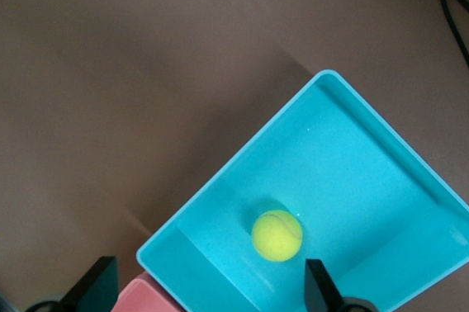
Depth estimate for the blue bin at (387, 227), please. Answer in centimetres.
It's 42.6 cm away.
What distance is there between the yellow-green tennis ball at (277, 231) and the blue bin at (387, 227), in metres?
That's roughly 0.155 m.
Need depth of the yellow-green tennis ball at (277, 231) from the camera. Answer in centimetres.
I'd say 39.6 cm.
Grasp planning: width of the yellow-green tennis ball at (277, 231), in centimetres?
Something like 6.3 cm.
